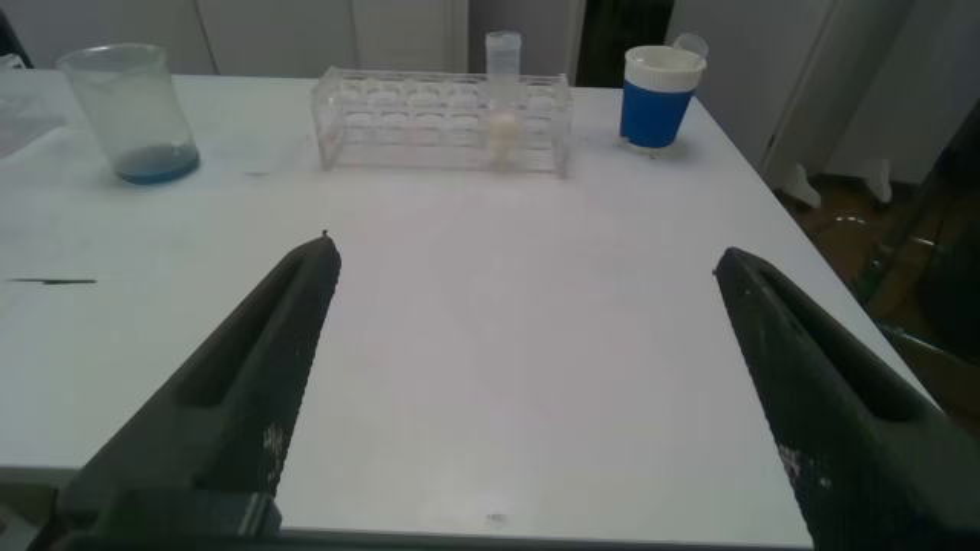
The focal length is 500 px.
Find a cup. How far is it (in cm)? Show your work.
Position in the image: (120, 81)
Edge pixels: (106, 46), (151, 183)
Size in pixels = √((151 − 106)² + (183 − 46)²) = 144 px
Actual size ≈ 12.1 cm
Depth = focal length × actual size / size in pixels = 500 × 12.1 / 144 = 42.0 cm
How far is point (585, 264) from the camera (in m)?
0.384
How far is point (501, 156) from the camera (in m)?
0.486
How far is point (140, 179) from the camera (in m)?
0.454
